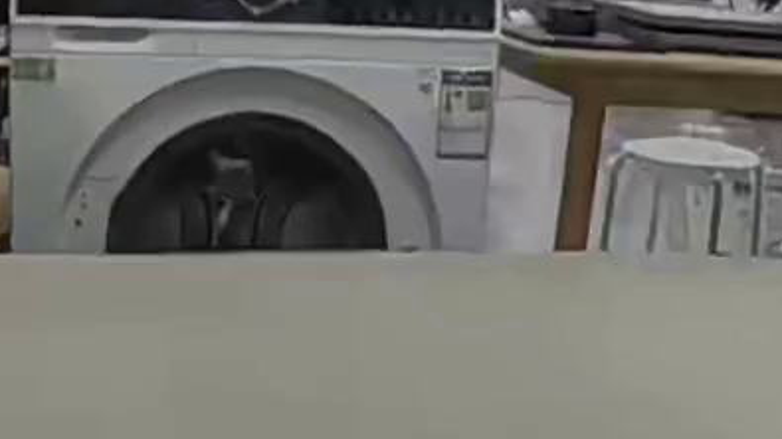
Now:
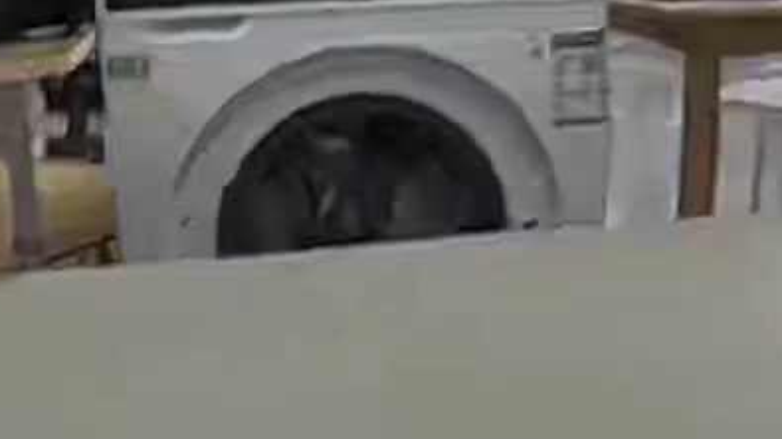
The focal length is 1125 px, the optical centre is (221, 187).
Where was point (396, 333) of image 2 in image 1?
[253, 331]
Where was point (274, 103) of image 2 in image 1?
[170, 117]
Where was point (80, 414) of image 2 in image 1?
out of view
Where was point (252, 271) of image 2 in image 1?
[129, 268]
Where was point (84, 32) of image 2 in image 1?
out of view
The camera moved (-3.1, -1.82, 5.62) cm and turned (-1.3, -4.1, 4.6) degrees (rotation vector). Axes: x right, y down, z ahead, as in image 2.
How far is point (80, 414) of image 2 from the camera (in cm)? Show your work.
Same point in image 1: out of view, so can't triangulate
Estimated depth ≈ 66.8 cm
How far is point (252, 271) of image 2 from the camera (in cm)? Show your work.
Same point in image 1: (129, 268)
Lens distortion: small
Without the rotation = (129, 268) rotated by (1.3, 4.1, -4.6) degrees = (215, 246)
Parallax in x = 215 - 252 = -37 px
Pixels from centre = 215 - 221 = -6 px
Depth = (focal length · move right - pixels from centre · move ahead) / parallax = (1125 · (-3.1) - (-6) · 5.62) / (-37) = (-3487.5 - (-33.72)) / (-37) = -3453.78 / (-37) = 93.3 cm
